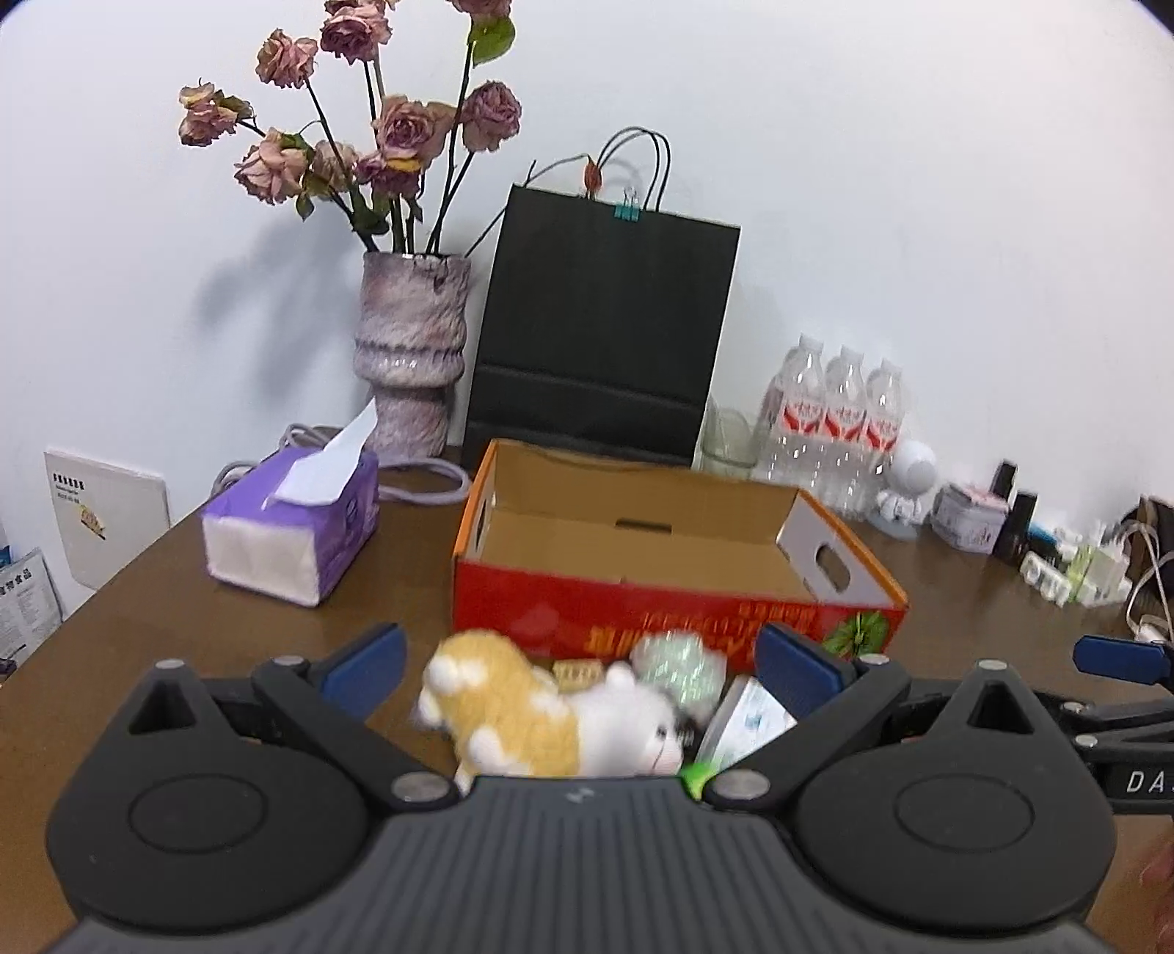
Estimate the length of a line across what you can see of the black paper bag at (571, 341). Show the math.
True size ≈ 24.6 cm
Edge pixels: (482, 324), (712, 368)
Size in the image = √((712 − 482)² + (368 − 324)²) = 234 px
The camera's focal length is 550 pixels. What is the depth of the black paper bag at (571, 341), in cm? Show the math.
Distance from the camera = focal length × true size / size in the image = 550 × 24.6 / 234 = 57.8 cm
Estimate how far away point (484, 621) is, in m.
0.33
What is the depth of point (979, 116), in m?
0.50
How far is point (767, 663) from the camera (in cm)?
12.9
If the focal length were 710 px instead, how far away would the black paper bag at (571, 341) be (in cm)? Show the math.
Distance from the camera = focal length × true size / size in the image = 710 × 24.6 / 234 = 74.6 cm
